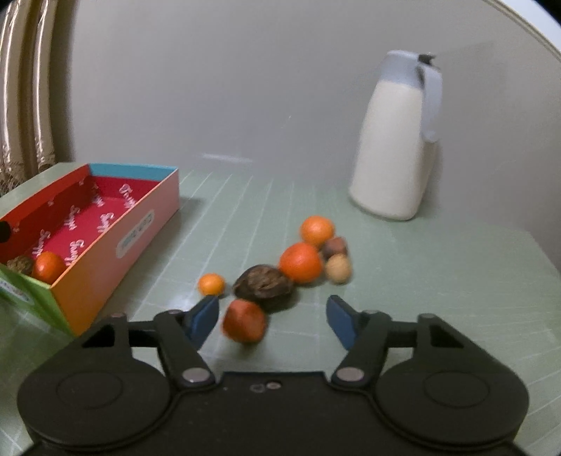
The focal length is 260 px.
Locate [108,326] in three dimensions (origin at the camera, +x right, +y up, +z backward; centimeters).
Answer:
(-6.0, -3.1, -7.5)

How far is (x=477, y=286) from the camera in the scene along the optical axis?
0.26m

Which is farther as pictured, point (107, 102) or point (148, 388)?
point (107, 102)

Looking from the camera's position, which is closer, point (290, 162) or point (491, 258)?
point (491, 258)

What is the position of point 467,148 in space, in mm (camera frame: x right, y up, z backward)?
(400, 190, -407)

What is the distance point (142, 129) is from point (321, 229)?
0.47m

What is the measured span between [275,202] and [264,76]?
0.807ft

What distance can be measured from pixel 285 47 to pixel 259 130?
0.567 feet

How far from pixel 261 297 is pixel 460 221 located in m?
0.45

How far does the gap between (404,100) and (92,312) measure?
42.7 centimetres

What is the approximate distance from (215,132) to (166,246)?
1.006ft

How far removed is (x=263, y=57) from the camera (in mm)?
390

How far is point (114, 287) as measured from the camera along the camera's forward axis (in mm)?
196

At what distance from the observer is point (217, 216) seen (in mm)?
331

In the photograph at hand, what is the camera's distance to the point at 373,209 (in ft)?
1.25

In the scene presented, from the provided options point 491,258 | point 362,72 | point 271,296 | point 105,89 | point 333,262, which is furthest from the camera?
point 105,89

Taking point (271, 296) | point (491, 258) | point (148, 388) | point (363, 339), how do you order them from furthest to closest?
point (491, 258)
point (271, 296)
point (363, 339)
point (148, 388)

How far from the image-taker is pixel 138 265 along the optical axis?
0.23 m

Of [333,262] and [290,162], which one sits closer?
[333,262]

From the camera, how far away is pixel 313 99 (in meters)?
0.42

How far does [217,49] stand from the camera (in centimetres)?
38.7

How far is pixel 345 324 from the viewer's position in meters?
0.11

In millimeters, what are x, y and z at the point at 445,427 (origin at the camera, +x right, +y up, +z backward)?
(34, -37, -32)
